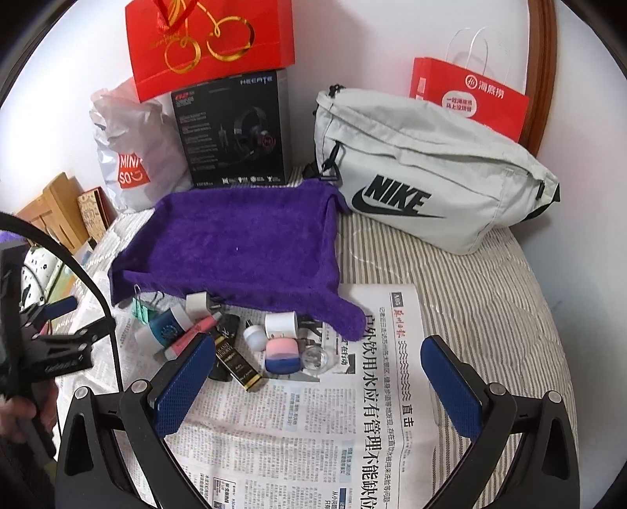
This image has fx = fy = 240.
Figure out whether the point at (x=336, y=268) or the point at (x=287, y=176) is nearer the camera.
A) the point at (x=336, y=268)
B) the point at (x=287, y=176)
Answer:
A
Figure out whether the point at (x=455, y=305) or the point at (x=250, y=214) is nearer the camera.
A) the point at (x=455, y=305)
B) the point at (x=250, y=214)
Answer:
A
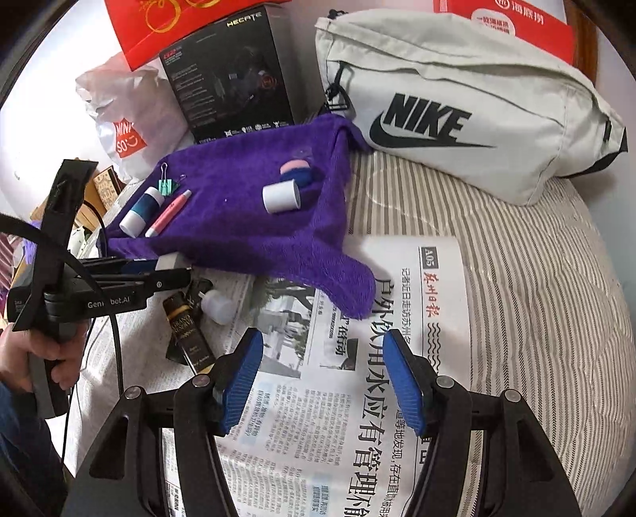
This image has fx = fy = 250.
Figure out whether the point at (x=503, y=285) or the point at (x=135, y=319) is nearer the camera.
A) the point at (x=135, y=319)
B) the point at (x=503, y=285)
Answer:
B
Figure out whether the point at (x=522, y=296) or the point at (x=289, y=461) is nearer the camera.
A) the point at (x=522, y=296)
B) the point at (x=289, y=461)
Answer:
B
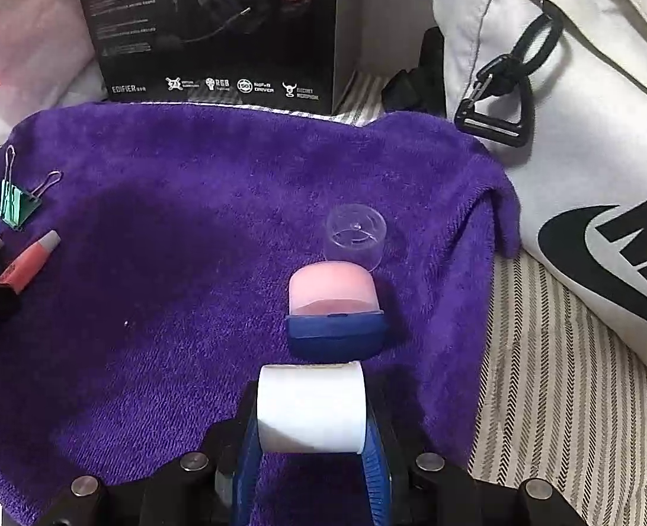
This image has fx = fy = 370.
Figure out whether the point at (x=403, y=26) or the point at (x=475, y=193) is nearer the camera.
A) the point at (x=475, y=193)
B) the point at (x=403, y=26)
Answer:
A
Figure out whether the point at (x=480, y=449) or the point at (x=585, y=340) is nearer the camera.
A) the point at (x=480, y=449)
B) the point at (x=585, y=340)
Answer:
A
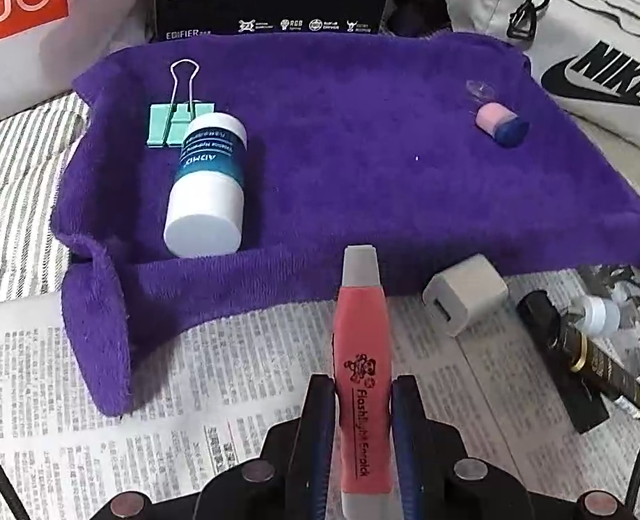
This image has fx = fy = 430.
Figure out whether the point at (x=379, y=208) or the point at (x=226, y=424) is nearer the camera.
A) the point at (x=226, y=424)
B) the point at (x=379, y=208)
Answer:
A
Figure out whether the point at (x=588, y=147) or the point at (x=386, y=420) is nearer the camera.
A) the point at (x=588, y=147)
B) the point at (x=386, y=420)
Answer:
B
